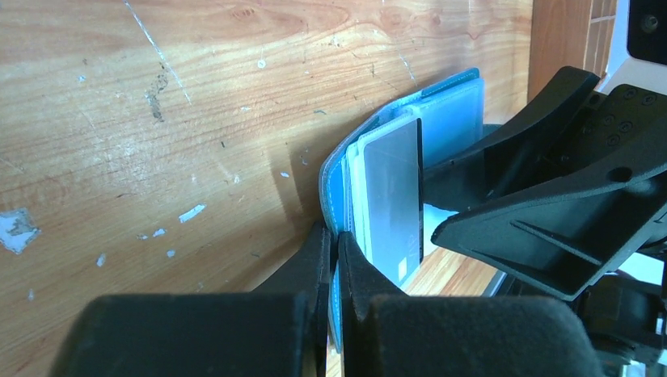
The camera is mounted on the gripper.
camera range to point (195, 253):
0.111 m
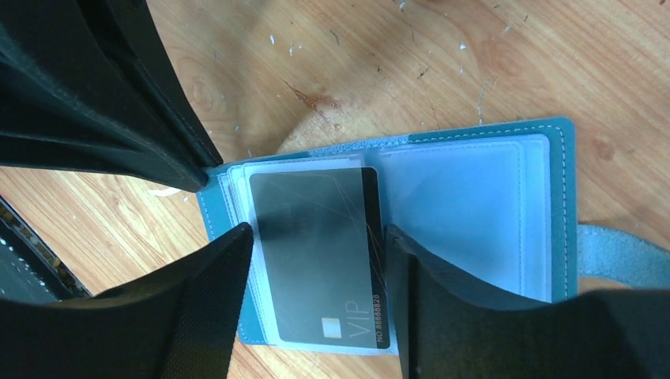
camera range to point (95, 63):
0.082 m
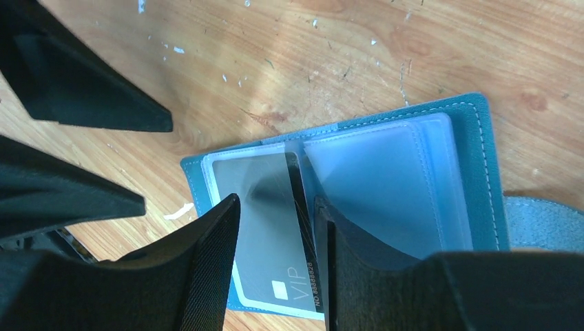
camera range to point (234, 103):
0.167 m
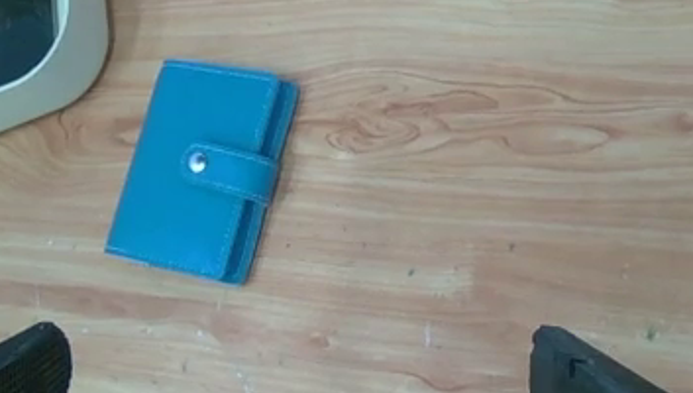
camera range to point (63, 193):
0.463 m
